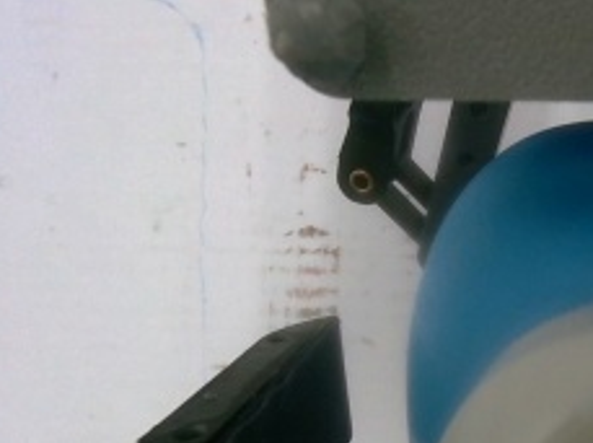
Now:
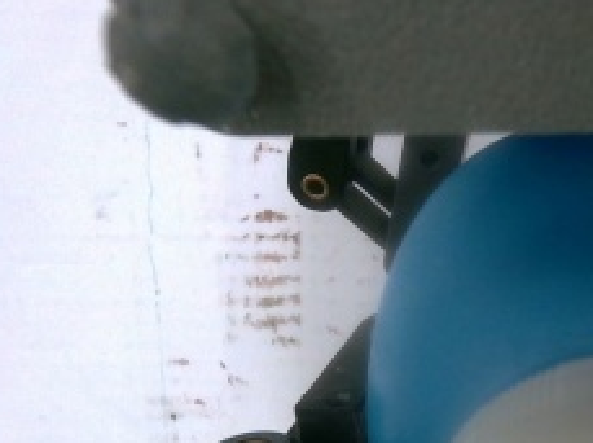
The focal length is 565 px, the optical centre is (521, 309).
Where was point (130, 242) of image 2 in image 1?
[182, 253]
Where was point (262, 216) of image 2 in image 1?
[305, 231]
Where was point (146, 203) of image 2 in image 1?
[198, 217]
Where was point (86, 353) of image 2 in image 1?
[136, 357]
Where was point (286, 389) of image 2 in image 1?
hidden
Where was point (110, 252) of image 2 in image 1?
[163, 262]
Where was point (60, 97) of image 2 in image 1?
[128, 119]
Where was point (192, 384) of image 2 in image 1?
hidden
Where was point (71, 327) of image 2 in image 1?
[123, 332]
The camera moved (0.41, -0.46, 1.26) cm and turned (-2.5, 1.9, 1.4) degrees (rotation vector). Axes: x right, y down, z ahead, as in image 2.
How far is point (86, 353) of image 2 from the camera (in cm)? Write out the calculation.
Same point in image 1: (136, 357)
Lens distortion: small
Without the rotation = (136, 357) rotated by (2.5, -1.9, -1.4) degrees = (110, 343)
Parallax in x = 110 - 86 = 24 px
Pixels from centre = 110 - 521 = -411 px
Depth = (focal length * move right - pixels from centre * move ahead) / parallax = (565 * 0.41 - (-411) * 1.26) / 24 = (231.65 - (-517.86)) / 24 = 749.51 / 24 = 31.2 cm
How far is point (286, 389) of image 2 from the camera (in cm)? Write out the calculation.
Same point in image 1: hidden, so can't triangulate
Estimated depth: about 30.9 cm
